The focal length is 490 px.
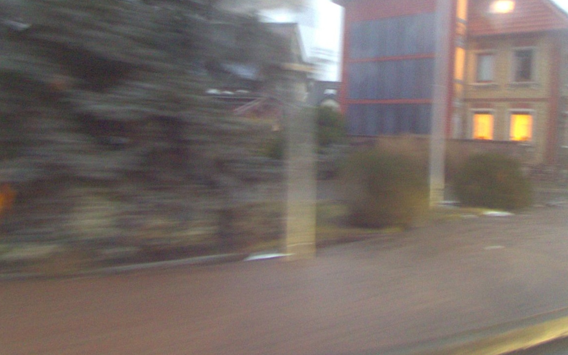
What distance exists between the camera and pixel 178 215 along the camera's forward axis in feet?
24.2

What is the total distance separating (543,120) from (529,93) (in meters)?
1.43

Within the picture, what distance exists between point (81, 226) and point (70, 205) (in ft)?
1.63

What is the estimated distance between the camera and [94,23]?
20.1 feet

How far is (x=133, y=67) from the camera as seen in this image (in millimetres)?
7098

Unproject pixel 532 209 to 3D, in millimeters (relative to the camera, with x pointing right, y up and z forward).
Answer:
(5461, -674, 10707)

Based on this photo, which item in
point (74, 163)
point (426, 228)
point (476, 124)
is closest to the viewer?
point (74, 163)

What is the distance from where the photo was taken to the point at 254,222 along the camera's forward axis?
826cm

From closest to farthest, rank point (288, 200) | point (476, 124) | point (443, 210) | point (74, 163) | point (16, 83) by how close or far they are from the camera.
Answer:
point (16, 83)
point (74, 163)
point (443, 210)
point (288, 200)
point (476, 124)

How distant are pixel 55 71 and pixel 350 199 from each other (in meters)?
4.85

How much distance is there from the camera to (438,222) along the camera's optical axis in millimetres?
8657

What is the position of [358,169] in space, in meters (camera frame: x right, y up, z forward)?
(1.28, 0.14, 8.40)

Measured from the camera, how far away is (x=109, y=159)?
22.5 ft

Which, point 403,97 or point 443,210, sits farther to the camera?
point 403,97

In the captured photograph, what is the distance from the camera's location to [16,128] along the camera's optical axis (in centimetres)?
657

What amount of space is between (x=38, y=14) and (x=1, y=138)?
1691mm

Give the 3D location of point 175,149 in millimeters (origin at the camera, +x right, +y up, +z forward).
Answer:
(-1789, 450, 8116)

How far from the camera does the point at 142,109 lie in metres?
6.55

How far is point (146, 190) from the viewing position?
24.3ft

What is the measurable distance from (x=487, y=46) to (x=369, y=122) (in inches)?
279

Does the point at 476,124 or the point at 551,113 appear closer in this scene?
the point at 551,113

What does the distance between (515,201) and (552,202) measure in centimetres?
241

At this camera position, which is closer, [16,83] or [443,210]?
[16,83]
